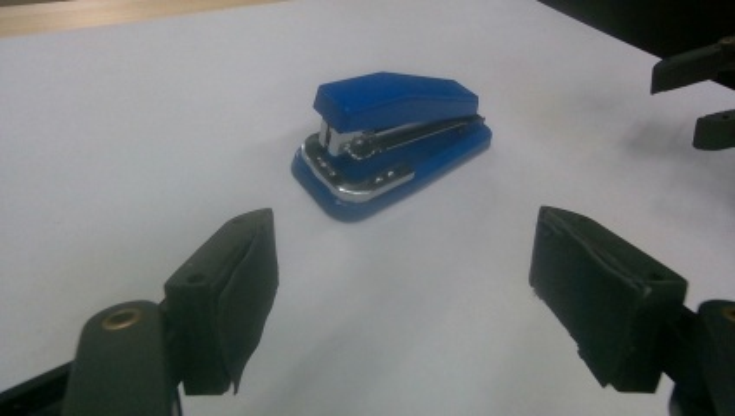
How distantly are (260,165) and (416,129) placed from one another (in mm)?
91

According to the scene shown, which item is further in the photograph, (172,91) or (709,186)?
(709,186)

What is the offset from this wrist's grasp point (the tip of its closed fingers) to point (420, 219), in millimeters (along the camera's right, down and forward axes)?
(19, -1, 93)

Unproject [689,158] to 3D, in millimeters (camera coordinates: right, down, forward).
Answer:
(256, -40, 298)

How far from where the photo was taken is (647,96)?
1.181 ft

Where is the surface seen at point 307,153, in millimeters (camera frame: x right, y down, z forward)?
(-32, -29, 202)

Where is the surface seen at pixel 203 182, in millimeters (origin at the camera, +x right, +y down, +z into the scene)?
(-87, -13, 198)

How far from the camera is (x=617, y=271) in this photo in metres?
0.07

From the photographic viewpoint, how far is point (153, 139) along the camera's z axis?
0.698 ft

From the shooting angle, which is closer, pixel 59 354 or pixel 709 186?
pixel 59 354

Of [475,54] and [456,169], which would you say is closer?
[456,169]

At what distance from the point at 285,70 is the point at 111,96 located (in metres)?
0.12

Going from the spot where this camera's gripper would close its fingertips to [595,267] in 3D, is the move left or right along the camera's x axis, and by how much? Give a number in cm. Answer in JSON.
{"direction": "right", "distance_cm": 3.6}

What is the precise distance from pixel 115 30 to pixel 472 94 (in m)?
0.27

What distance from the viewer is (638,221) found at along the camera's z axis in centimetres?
23.7

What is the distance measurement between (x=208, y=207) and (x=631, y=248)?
17.4cm

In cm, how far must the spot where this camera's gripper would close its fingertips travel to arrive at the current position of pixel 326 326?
6.7

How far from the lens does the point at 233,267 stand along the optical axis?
2.86 inches

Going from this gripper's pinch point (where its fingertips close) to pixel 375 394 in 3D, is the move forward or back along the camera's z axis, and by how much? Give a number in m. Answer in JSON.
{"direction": "forward", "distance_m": 0.030}

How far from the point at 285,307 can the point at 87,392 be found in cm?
11.2

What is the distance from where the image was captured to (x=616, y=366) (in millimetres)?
71

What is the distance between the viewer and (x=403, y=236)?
0.20 meters

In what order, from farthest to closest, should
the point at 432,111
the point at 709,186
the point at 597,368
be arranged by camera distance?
the point at 709,186, the point at 432,111, the point at 597,368

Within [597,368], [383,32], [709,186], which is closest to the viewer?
[597,368]

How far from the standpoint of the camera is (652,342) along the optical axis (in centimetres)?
6.8

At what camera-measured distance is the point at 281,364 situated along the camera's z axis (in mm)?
144

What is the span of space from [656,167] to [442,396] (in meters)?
0.25
